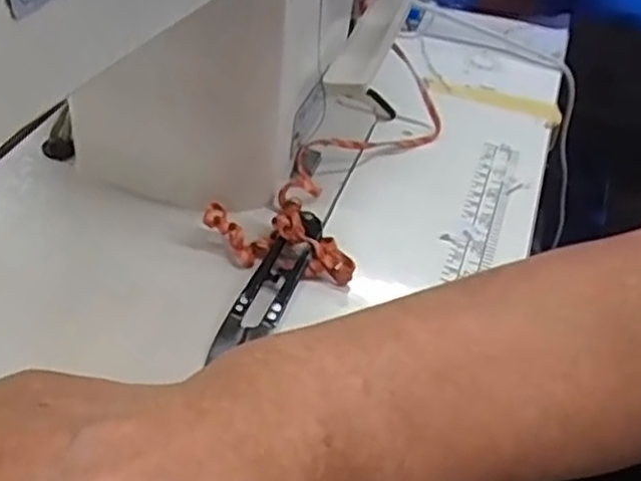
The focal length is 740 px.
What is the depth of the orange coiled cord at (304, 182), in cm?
41.7
